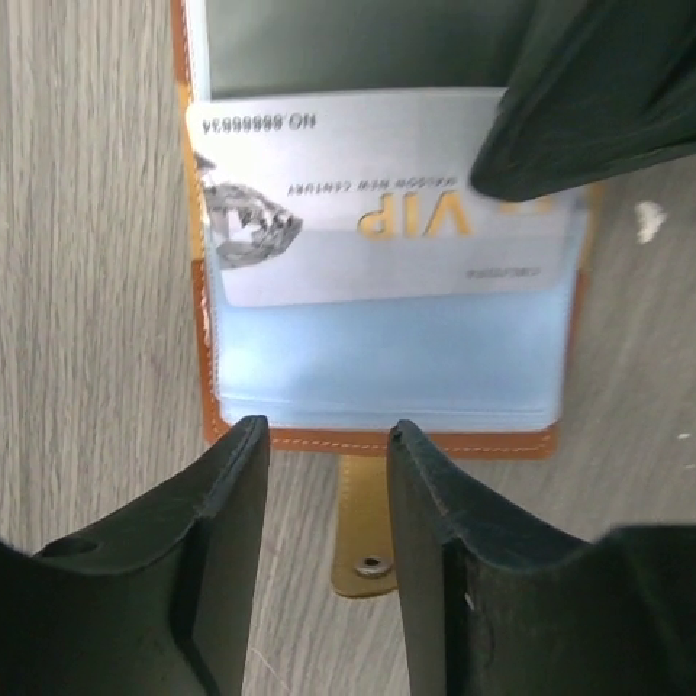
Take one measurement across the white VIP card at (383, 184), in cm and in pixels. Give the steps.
Real span ≈ 4.9 cm
Endpoints: (378, 91), (390, 297)
Span in pixels = sqrt((390 - 378)^2 + (297 - 91)^2) = 206 px
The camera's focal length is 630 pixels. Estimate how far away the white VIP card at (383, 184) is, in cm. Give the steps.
Distance = focal length * real span / span in pixels = 630 * 4.9 / 206 = 15.0 cm
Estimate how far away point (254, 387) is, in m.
0.174
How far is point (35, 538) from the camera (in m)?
0.209
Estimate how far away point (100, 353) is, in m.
0.180
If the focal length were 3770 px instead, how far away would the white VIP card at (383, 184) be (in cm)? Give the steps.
Distance = focal length * real span / span in pixels = 3770 * 4.9 / 206 = 89.7 cm
